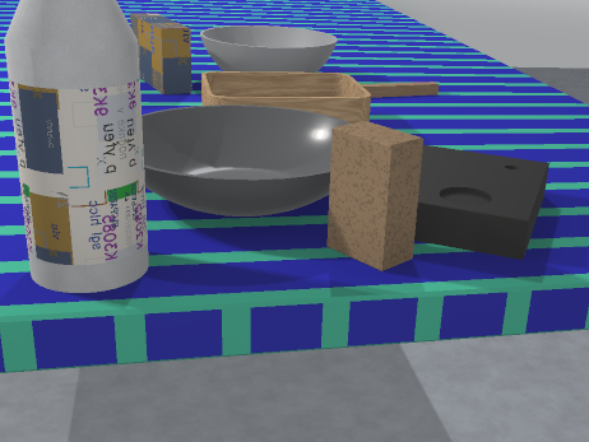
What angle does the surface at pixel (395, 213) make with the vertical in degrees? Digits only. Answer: 0
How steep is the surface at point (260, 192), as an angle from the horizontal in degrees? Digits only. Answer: 55
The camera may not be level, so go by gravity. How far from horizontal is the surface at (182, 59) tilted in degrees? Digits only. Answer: 90
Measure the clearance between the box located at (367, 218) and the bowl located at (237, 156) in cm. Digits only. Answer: 1.2
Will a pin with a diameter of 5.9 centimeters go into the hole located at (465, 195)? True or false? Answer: False.
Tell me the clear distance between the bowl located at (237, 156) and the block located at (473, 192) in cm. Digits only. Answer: 2.0
